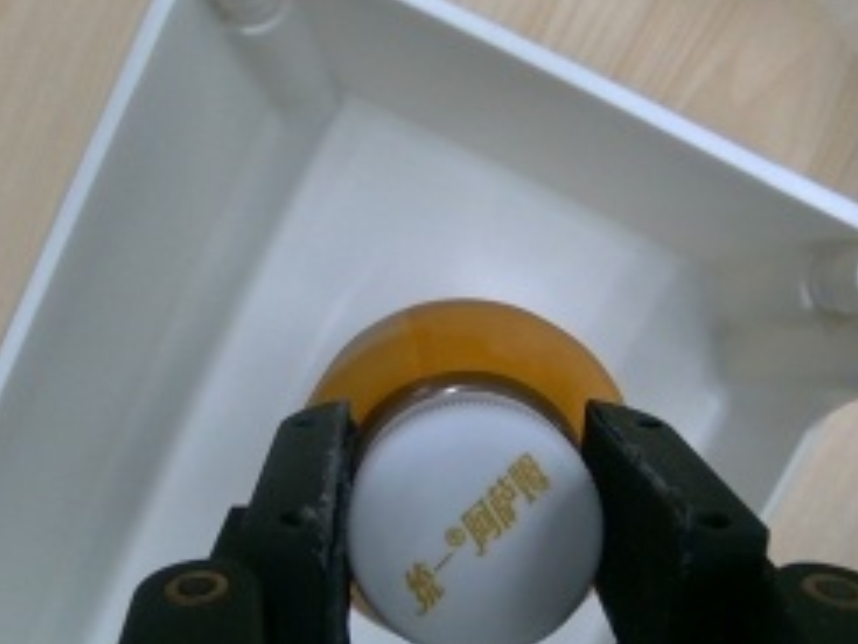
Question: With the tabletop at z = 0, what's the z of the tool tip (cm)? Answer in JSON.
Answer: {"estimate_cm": 14.9}

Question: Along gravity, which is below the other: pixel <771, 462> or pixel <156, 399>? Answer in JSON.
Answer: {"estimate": "pixel <156, 399>"}

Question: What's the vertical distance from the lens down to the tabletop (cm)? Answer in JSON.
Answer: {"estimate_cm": 26.2}

